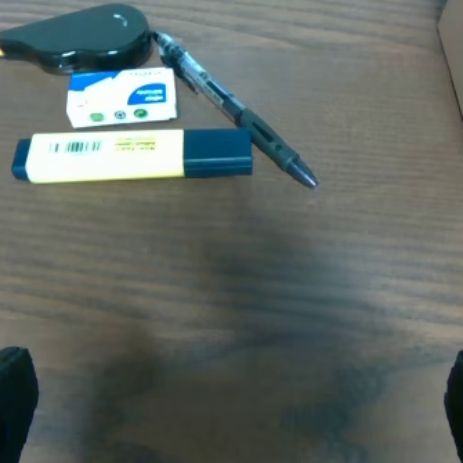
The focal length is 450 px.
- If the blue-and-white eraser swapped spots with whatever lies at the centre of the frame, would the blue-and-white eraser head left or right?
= right
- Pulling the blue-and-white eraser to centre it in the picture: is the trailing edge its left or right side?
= left
